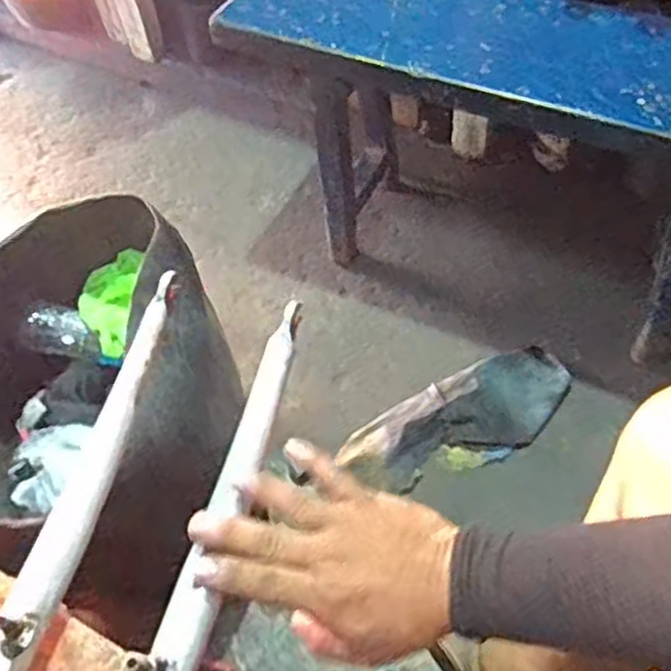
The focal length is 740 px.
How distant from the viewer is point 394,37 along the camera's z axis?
3.009 feet

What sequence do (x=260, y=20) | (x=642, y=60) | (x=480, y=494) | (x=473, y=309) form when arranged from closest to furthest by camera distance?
(x=642, y=60), (x=260, y=20), (x=480, y=494), (x=473, y=309)

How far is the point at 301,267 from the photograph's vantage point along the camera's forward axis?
50.78 inches

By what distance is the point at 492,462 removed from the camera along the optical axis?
1.066 meters

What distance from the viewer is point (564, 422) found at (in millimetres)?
1103

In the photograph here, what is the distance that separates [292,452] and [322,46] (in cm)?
58.6

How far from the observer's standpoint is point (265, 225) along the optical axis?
4.398 feet

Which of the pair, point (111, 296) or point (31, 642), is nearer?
point (31, 642)

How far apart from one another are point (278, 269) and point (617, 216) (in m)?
0.600

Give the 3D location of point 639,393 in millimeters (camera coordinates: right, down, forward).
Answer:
(447, 77, 1075)

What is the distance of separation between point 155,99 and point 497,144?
782 mm

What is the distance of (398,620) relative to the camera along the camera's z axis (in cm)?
51.5

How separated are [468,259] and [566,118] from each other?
0.466 metres

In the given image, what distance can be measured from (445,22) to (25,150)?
1.024 metres

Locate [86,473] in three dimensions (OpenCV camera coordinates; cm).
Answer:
(-17.5, 9.2, 56.2)

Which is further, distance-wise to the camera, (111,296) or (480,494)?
(480,494)

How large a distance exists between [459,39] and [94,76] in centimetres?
107.6

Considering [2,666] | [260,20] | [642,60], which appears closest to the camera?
[2,666]

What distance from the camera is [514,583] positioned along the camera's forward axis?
484mm

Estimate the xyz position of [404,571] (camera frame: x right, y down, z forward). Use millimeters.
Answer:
(48, 149, 512)

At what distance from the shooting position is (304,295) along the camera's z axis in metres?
1.258

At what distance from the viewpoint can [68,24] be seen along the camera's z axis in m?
1.590

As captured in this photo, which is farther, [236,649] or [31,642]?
[236,649]
